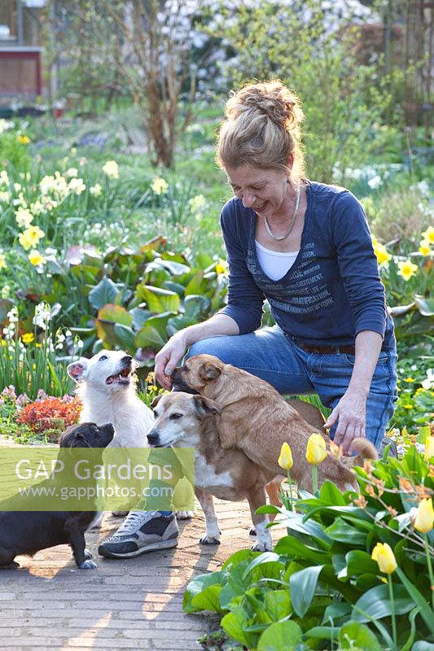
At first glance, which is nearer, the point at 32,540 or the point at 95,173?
the point at 32,540

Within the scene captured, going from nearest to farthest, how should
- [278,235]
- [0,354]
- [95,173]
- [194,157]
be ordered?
[278,235]
[0,354]
[95,173]
[194,157]

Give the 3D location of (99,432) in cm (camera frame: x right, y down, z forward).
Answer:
(-52, 48, 406)

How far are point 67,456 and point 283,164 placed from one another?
5.22ft

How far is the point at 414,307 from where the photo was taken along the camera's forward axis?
22.5 ft

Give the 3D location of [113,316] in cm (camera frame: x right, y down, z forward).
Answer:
(-76, -6, 669)

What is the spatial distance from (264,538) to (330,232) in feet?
4.56

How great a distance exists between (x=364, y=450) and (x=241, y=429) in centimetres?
68

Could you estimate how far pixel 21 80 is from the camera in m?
22.6

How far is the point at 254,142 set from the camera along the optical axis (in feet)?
12.7

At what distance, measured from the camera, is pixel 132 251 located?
7.83m

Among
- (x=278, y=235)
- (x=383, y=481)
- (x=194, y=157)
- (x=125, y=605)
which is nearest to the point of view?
(x=383, y=481)

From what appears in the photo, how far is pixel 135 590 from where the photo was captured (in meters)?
3.66

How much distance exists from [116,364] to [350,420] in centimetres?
148

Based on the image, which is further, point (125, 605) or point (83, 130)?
point (83, 130)

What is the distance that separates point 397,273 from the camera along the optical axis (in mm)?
7473

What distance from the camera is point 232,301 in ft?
15.4

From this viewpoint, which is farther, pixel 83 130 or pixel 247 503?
pixel 83 130

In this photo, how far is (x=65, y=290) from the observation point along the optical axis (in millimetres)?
7484

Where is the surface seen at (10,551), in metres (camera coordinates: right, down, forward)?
(-0.86, 0.94, 3.80)

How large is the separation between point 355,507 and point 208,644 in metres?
0.71

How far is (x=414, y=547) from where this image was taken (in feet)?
9.64

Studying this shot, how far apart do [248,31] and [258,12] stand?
1.92m
